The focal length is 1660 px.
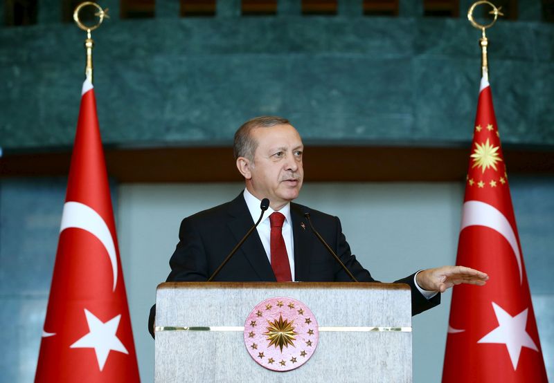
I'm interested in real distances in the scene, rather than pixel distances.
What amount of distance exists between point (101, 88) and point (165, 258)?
243 cm

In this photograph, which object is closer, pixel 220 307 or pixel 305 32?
pixel 220 307

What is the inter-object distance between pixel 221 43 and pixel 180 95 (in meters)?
0.42

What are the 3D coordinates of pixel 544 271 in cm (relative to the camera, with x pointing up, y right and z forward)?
(-59, 196, 1217)

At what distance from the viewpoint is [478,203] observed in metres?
8.95

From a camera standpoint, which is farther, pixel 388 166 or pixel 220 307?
pixel 388 166

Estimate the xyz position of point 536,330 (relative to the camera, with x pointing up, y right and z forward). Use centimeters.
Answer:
(-75, 139, 890)

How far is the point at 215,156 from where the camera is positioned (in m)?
11.2

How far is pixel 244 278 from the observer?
5.32m

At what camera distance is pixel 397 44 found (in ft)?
34.0

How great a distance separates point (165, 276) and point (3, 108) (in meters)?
2.31

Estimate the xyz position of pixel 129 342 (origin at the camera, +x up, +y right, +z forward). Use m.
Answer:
(-0.79, -0.77, 8.68)

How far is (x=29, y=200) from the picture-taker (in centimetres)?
1255

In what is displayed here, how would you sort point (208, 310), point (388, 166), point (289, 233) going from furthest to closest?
point (388, 166)
point (289, 233)
point (208, 310)

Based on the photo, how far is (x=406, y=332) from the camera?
4.28 meters

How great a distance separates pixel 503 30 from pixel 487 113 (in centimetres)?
160

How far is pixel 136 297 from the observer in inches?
488

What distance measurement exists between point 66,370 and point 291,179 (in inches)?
125

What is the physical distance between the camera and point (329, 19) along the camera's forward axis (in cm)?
1041

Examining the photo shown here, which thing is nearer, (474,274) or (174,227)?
(474,274)

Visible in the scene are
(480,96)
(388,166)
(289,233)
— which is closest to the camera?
(289,233)

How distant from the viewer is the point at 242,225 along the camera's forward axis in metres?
5.61

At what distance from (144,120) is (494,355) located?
3.00 m
